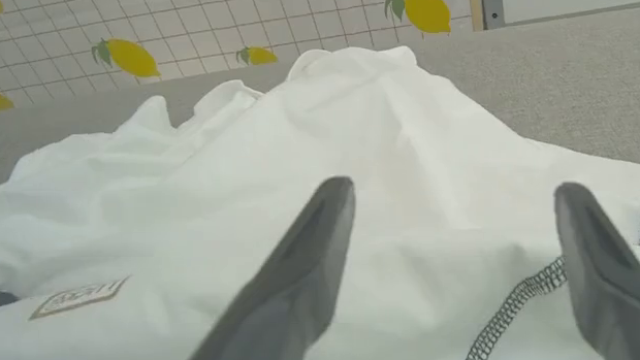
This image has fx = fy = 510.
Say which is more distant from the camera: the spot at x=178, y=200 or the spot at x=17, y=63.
The spot at x=17, y=63.
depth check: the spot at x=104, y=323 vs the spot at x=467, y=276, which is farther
The spot at x=104, y=323.
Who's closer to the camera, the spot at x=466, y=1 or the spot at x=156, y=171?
The spot at x=156, y=171.
